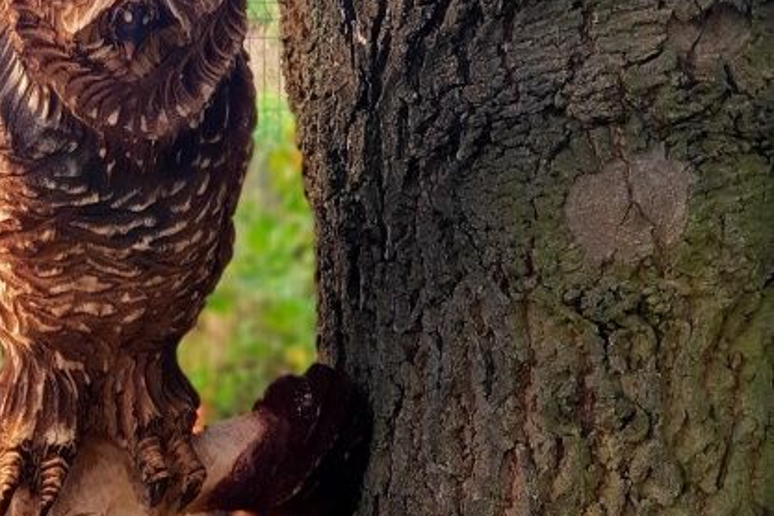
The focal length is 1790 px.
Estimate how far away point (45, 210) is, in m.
0.81
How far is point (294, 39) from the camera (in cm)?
99.4
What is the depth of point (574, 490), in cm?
86.5
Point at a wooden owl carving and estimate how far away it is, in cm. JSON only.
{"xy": [99, 164], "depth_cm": 81.7}
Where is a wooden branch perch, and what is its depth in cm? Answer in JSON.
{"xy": [112, 507], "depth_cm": 87.2}
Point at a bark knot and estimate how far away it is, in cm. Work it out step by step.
Position in the image: (630, 206)
Edge pixels: (574, 238), (693, 171)
Apparent size = sqrt((693 - 574)^2 + (238 - 171)^2) = 137 px
Actual size ≈ 6.4 cm
Depth = focal length * actual size / apparent size = 1790 * 6.4 / 137 = 83.6 cm
